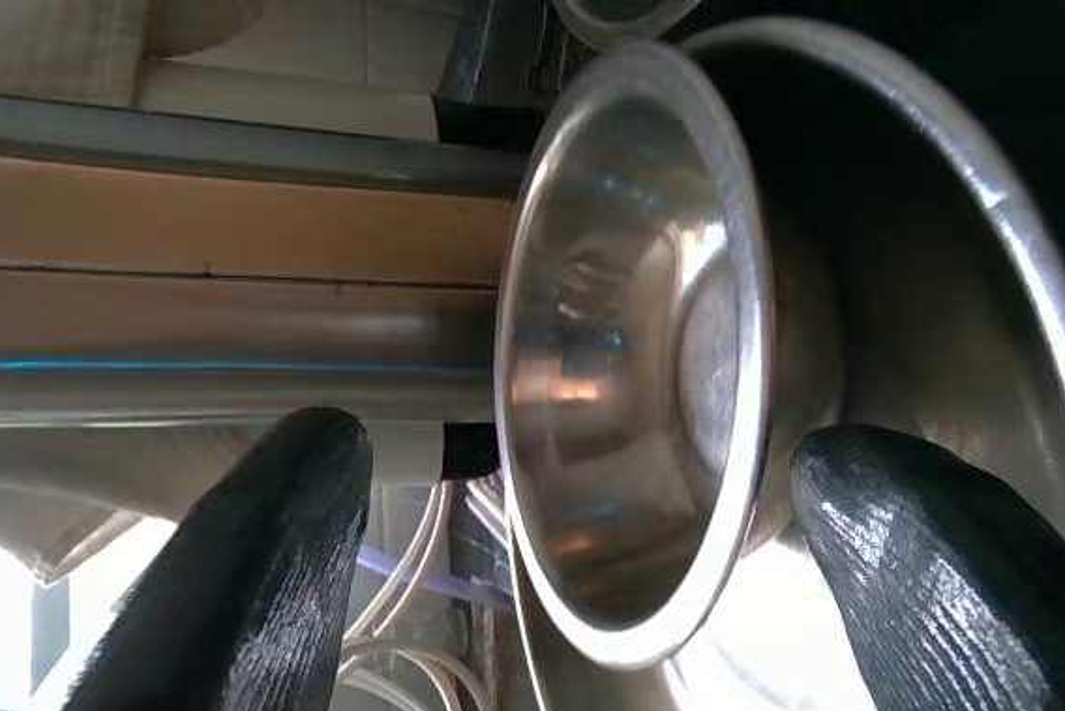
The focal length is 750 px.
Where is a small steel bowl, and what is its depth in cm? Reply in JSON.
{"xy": [638, 338], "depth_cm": 16.7}
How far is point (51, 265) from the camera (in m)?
0.238
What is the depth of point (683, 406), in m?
0.164
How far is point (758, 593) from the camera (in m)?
0.161
